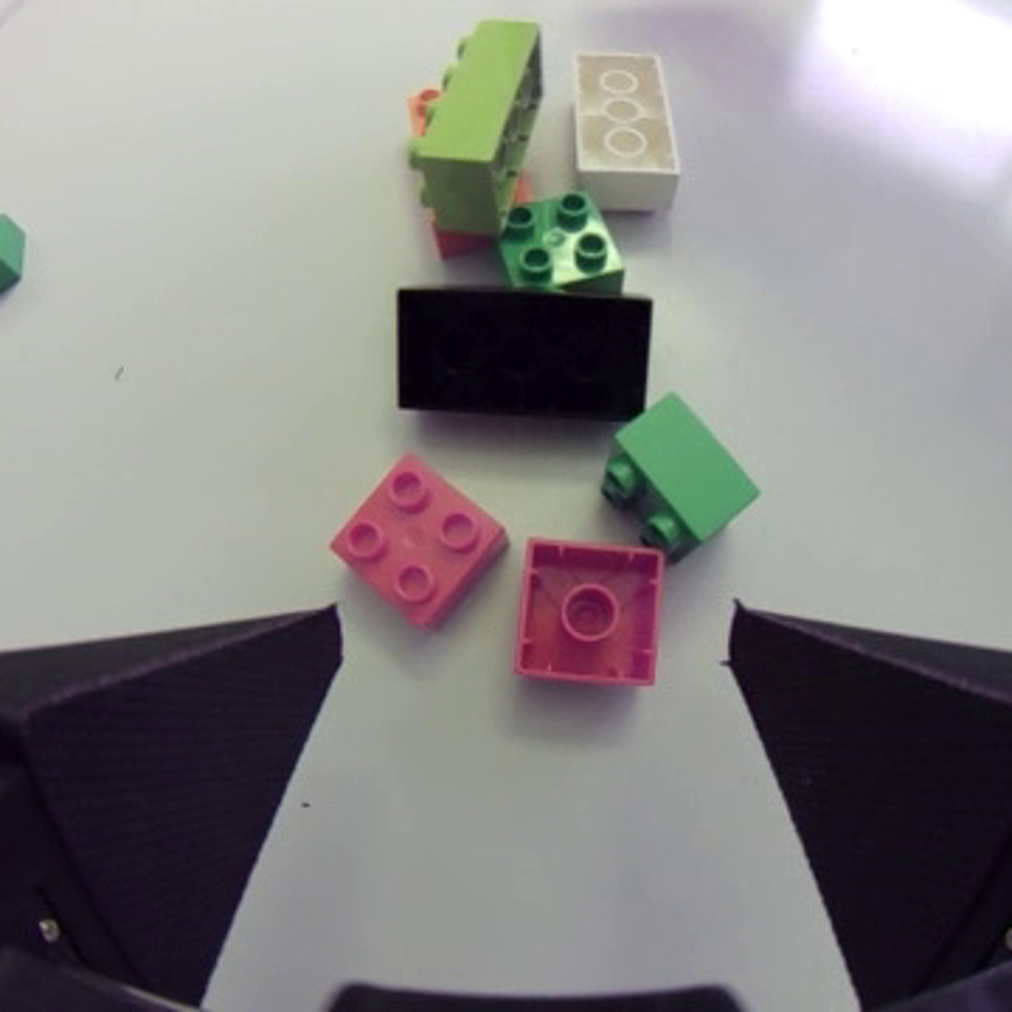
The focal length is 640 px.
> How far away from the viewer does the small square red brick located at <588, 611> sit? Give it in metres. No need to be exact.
About 0.14 m
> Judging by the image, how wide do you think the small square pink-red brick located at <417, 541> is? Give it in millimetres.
About 34 mm
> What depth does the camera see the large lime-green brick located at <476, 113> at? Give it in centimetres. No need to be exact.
About 15 cm
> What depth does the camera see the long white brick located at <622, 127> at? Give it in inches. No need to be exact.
About 7 in
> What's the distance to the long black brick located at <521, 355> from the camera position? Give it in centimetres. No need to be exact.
About 16 cm
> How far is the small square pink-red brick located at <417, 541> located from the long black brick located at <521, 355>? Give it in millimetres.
About 52 mm
